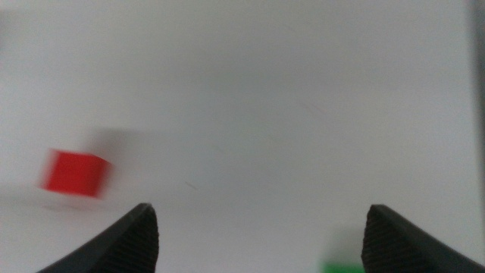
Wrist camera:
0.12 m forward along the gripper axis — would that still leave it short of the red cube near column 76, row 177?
yes
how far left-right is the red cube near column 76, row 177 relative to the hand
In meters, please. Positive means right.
-0.20
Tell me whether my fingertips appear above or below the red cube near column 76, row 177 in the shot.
below
